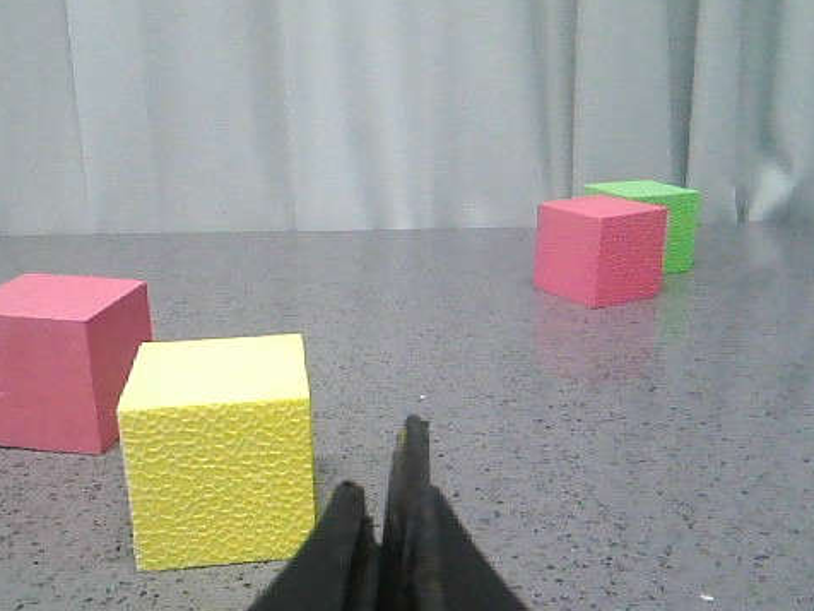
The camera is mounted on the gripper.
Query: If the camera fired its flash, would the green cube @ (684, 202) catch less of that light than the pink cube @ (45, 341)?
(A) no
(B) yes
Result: B
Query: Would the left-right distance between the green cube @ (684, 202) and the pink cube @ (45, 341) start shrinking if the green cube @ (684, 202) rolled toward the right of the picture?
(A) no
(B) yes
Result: A
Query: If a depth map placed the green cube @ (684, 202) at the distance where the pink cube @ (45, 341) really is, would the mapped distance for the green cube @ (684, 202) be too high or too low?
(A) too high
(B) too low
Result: B
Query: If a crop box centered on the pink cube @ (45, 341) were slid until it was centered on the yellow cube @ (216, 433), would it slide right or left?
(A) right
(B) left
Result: A
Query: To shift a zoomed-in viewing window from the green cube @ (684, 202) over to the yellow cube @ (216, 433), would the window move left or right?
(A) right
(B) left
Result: B
